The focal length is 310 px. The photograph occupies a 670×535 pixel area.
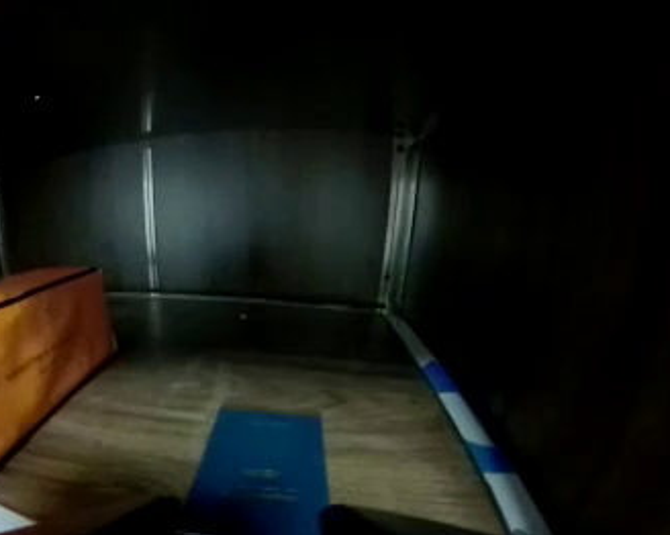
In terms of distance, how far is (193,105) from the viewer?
404 mm

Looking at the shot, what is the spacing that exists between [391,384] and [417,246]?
21.8 centimetres

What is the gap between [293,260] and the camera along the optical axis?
43.7 centimetres

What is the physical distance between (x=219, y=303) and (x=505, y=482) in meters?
0.37

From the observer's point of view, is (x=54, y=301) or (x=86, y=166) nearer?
(x=54, y=301)

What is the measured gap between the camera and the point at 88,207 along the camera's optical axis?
40.7 cm

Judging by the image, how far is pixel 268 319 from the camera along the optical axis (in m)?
0.35

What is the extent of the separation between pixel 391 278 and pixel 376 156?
0.17 m

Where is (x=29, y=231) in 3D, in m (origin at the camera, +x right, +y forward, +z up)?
(-0.529, 0.400, 0.104)

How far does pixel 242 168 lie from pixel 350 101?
0.17m

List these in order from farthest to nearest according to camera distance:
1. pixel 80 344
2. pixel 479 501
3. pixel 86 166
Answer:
pixel 86 166 → pixel 80 344 → pixel 479 501

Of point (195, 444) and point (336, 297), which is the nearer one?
point (195, 444)

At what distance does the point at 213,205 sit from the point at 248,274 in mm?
111

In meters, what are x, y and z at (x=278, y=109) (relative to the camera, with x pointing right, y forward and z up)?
(-0.067, 0.413, 0.216)

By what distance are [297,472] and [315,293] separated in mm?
355

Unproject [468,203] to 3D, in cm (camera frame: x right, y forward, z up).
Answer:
(11.3, 27.0, 5.7)

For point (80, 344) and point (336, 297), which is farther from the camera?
point (336, 297)

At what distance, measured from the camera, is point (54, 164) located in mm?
393

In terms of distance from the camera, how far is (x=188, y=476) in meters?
0.10

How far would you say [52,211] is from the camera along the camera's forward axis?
1.316 ft

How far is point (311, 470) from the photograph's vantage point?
0.305ft

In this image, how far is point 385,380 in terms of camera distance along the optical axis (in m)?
0.23

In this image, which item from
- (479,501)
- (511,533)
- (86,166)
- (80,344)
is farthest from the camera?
(86,166)
